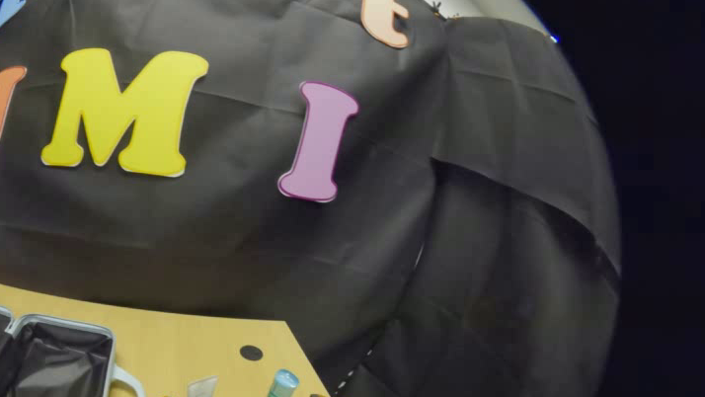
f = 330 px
Measure how far the spot at (440,226) and the spot at (484,182) are from each other. In cm, please. Answer in JSON.
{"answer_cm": 22.4}
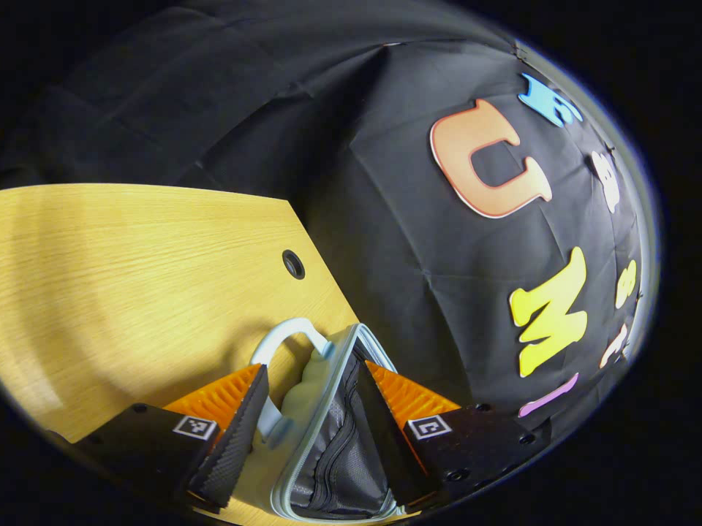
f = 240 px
Measure how far the spot at (173,254) and the spot at (303,272) are from each other. In cm, please. Answer in JSON.
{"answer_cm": 22.1}
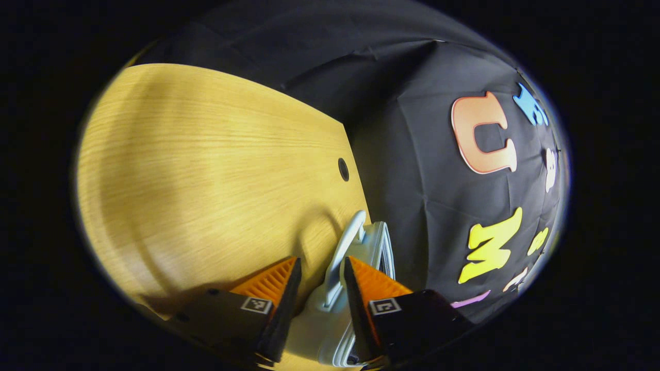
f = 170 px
Measure how far the spot at (403,167) and the spot at (258,180) are from each other. In cm, please. Answer in JSON.
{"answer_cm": 39.8}
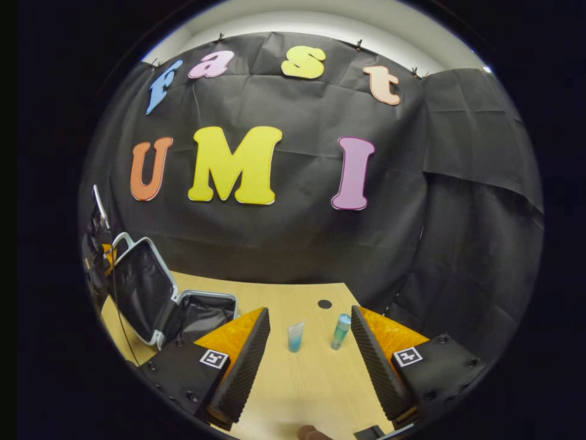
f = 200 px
Measure how far the spot at (445,196) and the spot at (289,140) are from each other. In cm, please. Answer in JSON.
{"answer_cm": 78.3}
